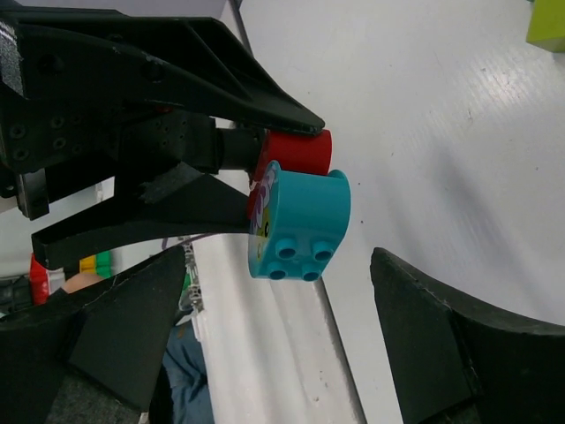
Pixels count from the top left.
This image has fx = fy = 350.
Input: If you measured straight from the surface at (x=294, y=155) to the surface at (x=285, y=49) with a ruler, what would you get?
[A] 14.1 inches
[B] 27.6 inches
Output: A
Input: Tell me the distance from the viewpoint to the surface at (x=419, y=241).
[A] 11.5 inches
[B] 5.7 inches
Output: A
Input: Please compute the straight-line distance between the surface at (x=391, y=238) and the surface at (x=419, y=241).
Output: 1.3 inches.
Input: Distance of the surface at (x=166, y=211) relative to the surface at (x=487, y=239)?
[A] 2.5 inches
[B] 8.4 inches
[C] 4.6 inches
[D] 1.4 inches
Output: B
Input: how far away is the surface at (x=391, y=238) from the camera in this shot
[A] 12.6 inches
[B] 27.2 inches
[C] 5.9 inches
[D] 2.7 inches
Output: A
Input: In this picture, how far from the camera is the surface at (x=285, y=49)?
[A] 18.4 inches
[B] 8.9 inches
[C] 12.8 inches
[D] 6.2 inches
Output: A
